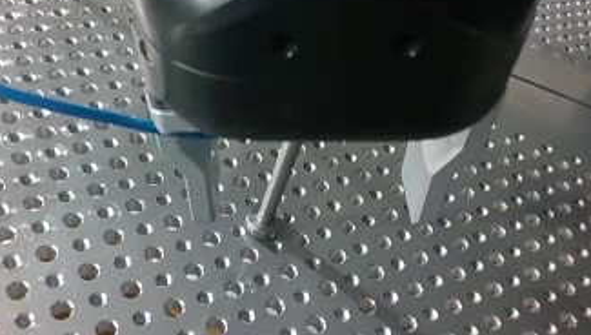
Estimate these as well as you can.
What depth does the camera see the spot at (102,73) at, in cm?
31.5 centimetres.
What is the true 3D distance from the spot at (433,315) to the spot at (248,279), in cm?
8.9 centimetres.
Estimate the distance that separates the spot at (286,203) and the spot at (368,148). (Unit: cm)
7.1 centimetres.
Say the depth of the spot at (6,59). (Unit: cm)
30.2 centimetres.
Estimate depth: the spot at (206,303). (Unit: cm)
23.6 centimetres.
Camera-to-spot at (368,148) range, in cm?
32.9 centimetres.
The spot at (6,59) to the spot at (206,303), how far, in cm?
18.2 centimetres.
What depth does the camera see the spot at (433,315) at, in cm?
26.2 centimetres.
